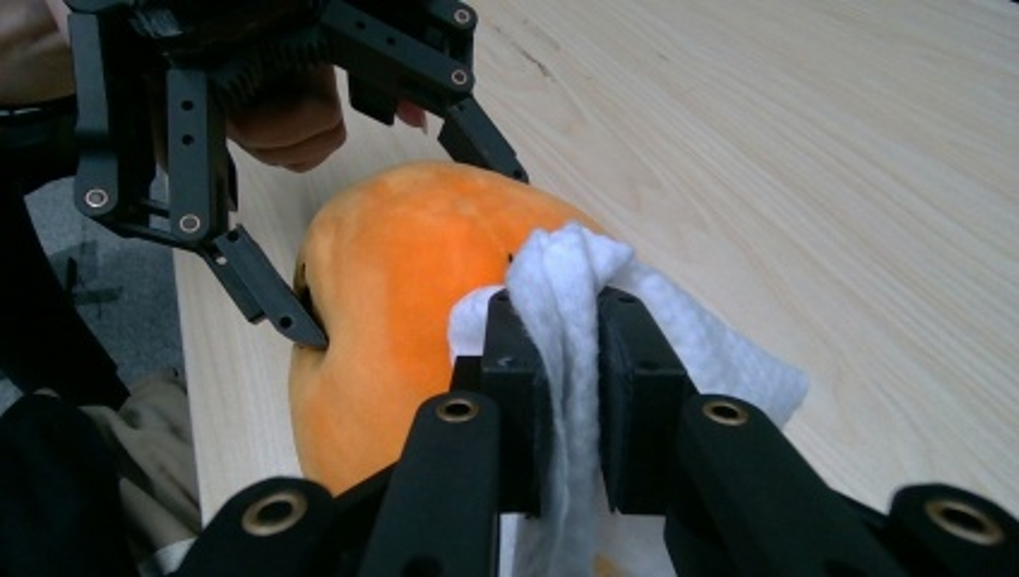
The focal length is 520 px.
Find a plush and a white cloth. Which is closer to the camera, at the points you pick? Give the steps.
Plush: pixel (414, 236), depth ≈ 11.4 cm
White cloth: pixel (570, 260), depth ≈ 9.4 cm
Compare the depths: 9.4 < 11.4
Closer to the camera: white cloth
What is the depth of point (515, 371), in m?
0.07
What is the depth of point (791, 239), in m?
0.26
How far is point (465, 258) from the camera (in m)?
0.11
